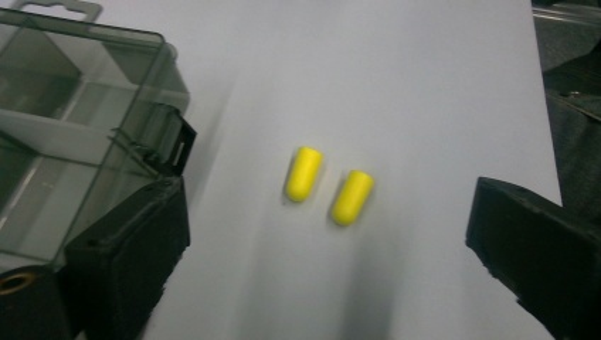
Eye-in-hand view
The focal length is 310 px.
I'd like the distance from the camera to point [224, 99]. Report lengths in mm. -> 166 millimeters
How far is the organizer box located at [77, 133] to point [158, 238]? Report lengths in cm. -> 7.1 centimeters
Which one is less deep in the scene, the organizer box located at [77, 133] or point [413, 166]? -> The organizer box located at [77, 133]
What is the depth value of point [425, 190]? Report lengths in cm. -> 14.6 centimeters
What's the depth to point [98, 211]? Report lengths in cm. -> 10.5 centimeters
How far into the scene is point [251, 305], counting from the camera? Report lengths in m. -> 0.125 meters
